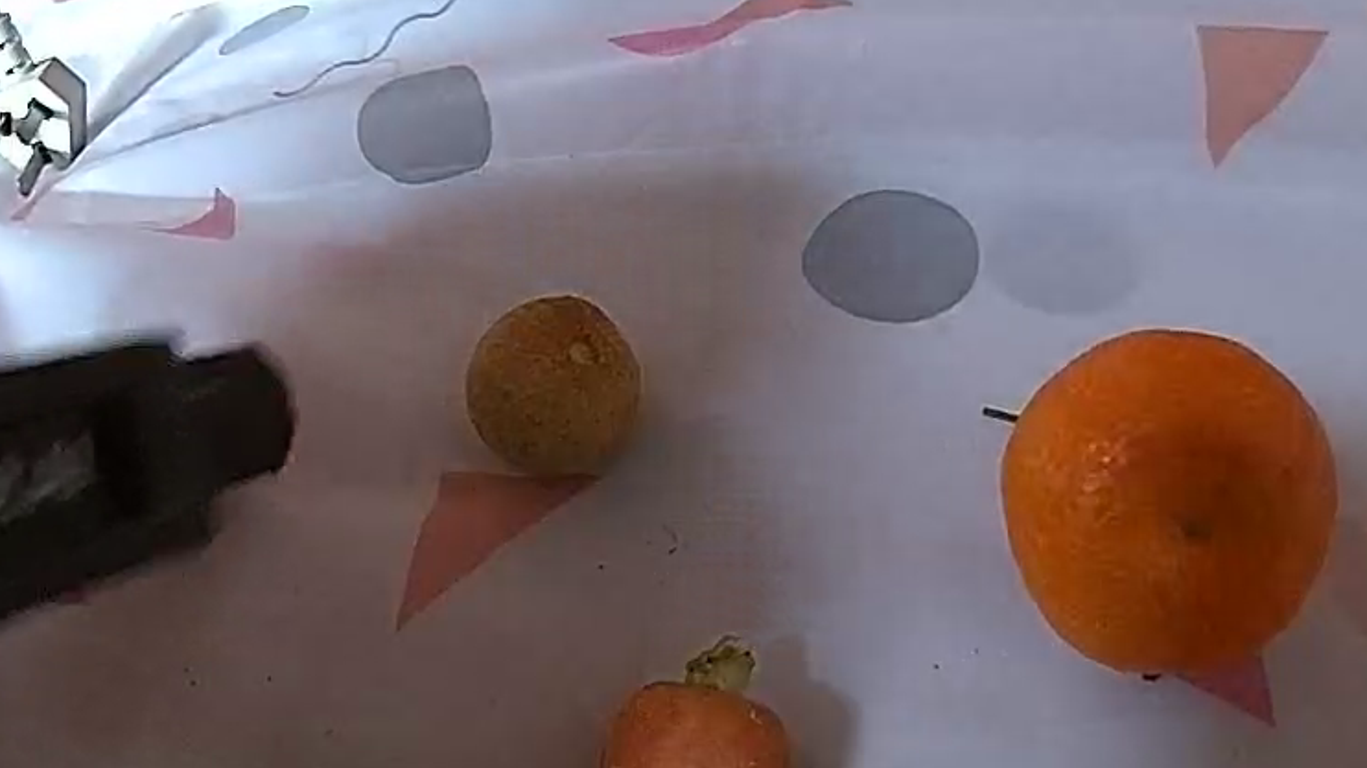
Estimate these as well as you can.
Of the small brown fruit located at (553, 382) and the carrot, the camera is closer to the carrot.
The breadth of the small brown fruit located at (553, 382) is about 2.6 centimeters.
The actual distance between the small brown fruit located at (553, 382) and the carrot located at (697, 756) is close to 6.4 centimeters.
